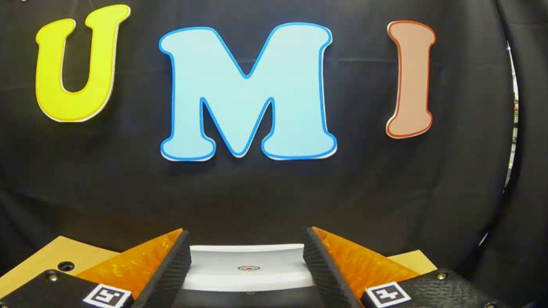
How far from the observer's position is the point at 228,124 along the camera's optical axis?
0.434 meters

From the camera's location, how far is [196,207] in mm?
504

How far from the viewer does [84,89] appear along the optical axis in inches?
15.78

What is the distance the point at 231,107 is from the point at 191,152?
12.0 centimetres

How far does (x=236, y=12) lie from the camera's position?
0.395m

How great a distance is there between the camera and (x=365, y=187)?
537 mm

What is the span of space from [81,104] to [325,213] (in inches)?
23.45

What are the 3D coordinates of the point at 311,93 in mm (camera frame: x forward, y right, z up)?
(432, 68, 119)

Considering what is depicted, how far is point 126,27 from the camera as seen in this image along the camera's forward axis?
15.12 inches

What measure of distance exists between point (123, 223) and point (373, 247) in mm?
645

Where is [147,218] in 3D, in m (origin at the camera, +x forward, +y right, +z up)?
(0.511, -0.284, -0.178)

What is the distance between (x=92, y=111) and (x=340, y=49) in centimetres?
51.7

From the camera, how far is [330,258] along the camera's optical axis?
0.122 metres

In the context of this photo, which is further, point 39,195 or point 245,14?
point 39,195

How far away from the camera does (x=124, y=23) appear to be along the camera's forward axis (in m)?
0.382

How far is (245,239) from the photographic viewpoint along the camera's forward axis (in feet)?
1.768

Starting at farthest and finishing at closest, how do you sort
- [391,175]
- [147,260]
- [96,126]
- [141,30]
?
[391,175] → [96,126] → [141,30] → [147,260]

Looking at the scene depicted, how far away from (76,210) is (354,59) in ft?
2.560

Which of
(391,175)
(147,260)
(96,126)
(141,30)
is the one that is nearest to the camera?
(147,260)

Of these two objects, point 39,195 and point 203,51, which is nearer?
point 203,51

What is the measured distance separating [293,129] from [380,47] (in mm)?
260

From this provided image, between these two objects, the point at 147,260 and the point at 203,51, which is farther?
the point at 203,51

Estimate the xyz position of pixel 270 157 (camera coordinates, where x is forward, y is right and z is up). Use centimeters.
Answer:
(45.8, -0.5, -0.8)
